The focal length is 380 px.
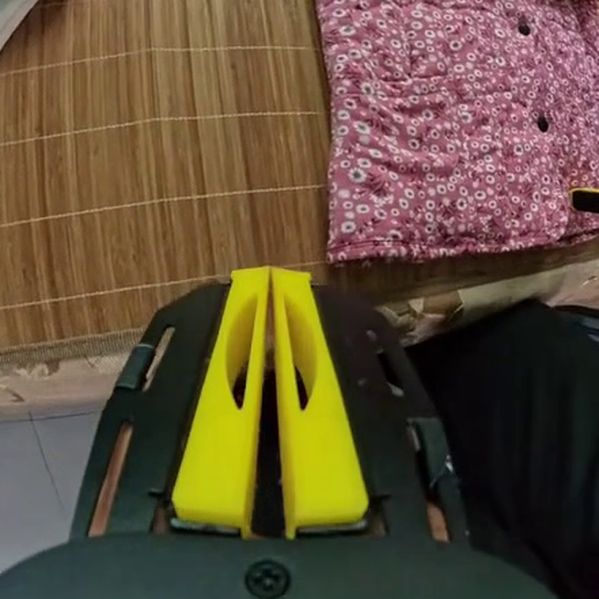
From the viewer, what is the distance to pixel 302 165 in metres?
0.332

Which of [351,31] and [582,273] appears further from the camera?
[582,273]

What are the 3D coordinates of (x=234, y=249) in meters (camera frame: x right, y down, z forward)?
(-0.054, -0.042, 0.316)

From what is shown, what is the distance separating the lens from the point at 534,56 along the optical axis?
0.388 m

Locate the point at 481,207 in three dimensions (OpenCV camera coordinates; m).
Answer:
(0.190, -0.093, 0.368)

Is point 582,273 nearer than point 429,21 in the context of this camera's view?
No

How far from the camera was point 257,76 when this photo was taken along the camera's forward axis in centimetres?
31.1

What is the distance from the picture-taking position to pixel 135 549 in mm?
50

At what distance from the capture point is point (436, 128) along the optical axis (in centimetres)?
34.6

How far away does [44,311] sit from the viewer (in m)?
0.265

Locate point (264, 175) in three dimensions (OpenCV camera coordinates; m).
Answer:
(-0.030, -0.107, 0.321)

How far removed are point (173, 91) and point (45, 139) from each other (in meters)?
0.116

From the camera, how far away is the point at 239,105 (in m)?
0.308

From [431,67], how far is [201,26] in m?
0.231

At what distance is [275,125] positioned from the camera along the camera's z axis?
1.052 feet

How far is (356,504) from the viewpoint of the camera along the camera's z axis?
66 mm

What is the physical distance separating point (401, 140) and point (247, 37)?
173 mm

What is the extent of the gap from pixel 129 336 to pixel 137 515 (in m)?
0.255

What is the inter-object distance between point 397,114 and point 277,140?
114mm

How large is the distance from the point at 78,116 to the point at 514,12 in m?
0.531

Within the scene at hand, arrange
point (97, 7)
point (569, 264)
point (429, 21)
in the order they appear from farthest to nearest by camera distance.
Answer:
1. point (569, 264)
2. point (429, 21)
3. point (97, 7)

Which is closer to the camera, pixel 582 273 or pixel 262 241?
pixel 262 241

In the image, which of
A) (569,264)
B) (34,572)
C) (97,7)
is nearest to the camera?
(34,572)
